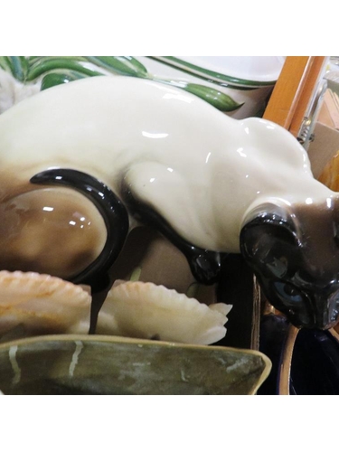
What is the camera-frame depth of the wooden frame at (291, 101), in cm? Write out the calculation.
Opposite edges: (327, 56), (294, 137)
Physical span across the line of sight: about 11.1 cm
Span in the image = sqrt((327 - 294)^2 + (137 - 56)^2) = 87 px
Focal length: about 370 px
Distance from the camera = focal length * physical span / span in the image = 370 * 11.1 / 87 = 47.2 cm
